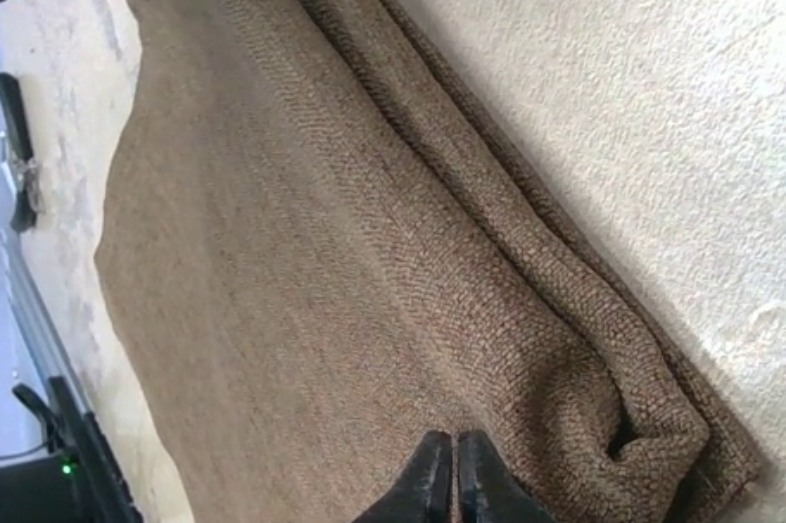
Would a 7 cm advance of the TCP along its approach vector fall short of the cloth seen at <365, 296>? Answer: No.
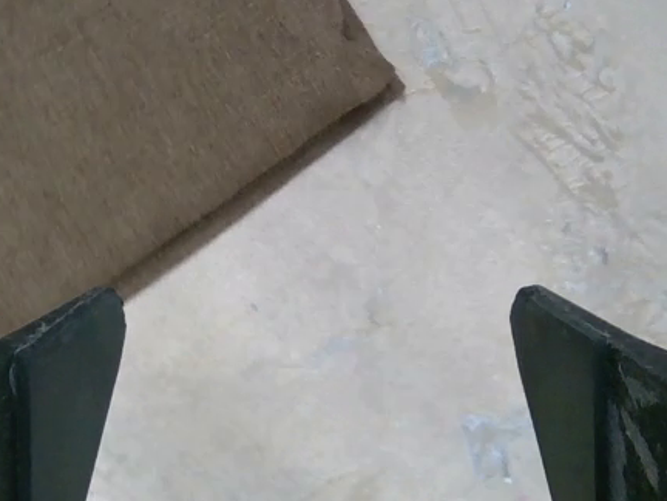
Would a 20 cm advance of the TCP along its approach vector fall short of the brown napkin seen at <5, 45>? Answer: No.
